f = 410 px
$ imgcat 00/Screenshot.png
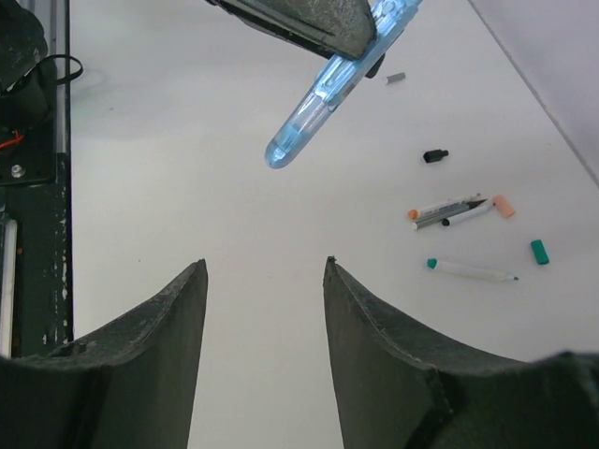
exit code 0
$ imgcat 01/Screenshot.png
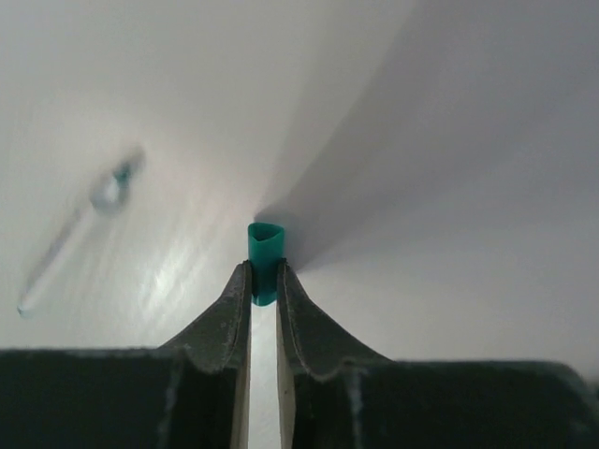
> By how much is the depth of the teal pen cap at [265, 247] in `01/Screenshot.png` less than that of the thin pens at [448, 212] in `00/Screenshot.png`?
0.368 meters
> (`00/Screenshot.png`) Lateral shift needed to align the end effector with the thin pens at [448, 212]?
0.227 meters right
